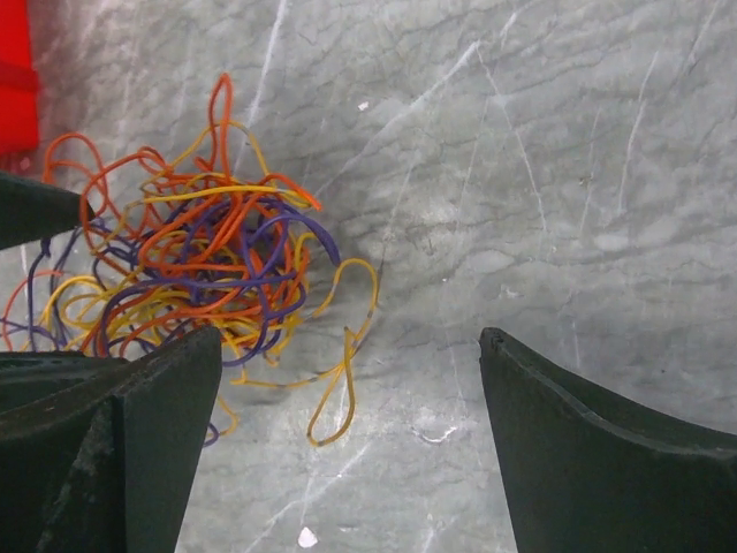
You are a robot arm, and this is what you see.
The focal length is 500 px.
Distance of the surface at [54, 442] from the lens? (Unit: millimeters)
71 mm.

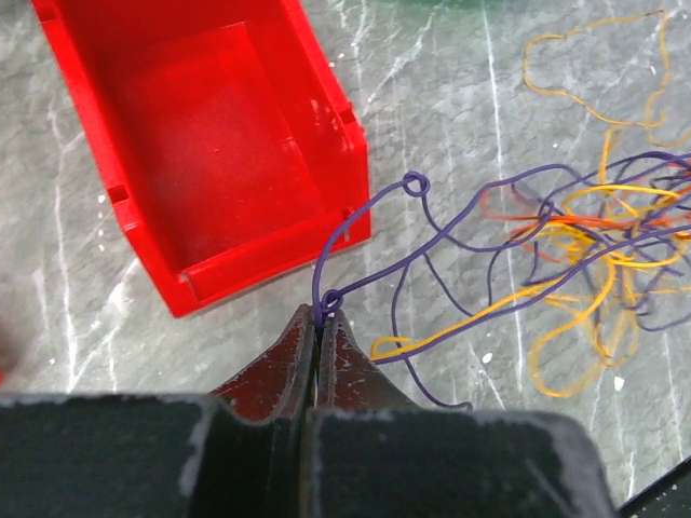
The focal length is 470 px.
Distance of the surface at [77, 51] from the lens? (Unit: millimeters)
213 mm.

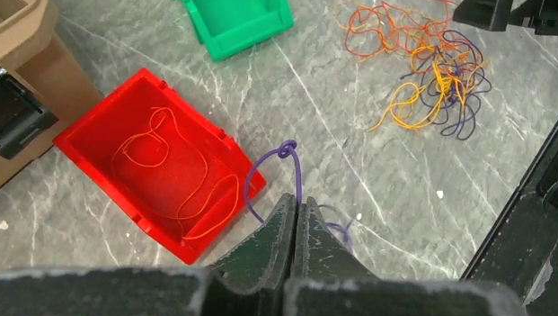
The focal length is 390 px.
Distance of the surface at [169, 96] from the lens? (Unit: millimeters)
425 mm.

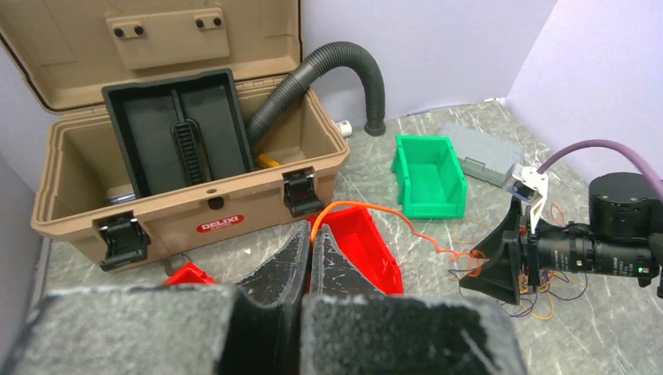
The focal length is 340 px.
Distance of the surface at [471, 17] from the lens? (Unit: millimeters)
745 mm.

